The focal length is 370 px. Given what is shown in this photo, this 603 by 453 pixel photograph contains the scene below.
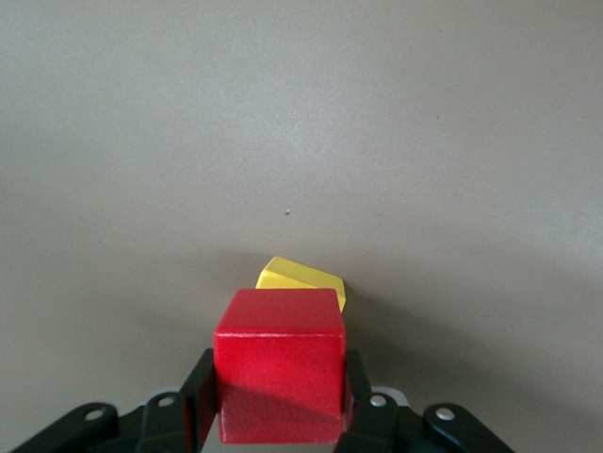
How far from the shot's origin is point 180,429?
0.098 m

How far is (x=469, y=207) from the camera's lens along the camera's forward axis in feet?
0.783

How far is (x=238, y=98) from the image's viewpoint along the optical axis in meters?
0.241

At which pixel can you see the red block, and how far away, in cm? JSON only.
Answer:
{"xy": [280, 362], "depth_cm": 13.5}

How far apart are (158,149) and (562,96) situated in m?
0.264

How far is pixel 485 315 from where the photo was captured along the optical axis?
0.245 meters

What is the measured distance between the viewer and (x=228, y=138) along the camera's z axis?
0.244 meters

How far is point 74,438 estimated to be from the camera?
95mm

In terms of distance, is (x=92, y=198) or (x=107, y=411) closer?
(x=107, y=411)

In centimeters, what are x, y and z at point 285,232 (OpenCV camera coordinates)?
(-1.3, 0.1, 24.8)

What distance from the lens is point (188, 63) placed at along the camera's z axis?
0.240 m

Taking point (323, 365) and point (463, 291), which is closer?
point (323, 365)

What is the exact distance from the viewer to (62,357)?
26.6 centimetres

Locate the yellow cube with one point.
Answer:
[301,284]

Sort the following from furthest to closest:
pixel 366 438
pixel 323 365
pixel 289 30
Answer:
1. pixel 289 30
2. pixel 323 365
3. pixel 366 438

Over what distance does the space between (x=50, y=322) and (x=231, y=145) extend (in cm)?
18.5

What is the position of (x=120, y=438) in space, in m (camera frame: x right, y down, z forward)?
(-0.053, 0.059, 0.104)

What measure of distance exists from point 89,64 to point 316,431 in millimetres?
263

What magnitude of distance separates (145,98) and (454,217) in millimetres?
221
